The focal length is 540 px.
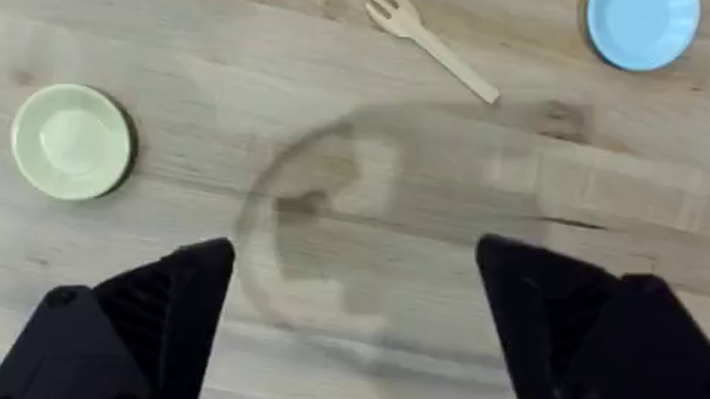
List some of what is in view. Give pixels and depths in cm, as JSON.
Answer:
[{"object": "wooden fork", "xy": [430, 44], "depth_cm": 38.1}]

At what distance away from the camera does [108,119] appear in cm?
37.3

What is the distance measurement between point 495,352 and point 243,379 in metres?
0.19

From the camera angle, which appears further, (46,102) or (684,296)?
(684,296)

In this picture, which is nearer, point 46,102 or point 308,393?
point 46,102

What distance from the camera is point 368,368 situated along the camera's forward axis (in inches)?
16.05

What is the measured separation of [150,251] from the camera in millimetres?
390

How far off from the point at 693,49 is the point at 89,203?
45.2cm

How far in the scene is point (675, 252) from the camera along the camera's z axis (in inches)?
16.21

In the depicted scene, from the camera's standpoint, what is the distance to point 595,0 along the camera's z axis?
38.2cm

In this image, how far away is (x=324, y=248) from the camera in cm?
39.7

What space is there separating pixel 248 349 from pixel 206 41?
0.23m

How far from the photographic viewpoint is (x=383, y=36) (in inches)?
15.12

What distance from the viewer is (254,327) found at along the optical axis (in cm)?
40.0

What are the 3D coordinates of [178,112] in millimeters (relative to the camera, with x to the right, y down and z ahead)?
(-124, -61, 382)

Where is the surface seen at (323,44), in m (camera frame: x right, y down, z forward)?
(-0.022, -0.109, 0.383)

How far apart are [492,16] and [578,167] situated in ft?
0.41
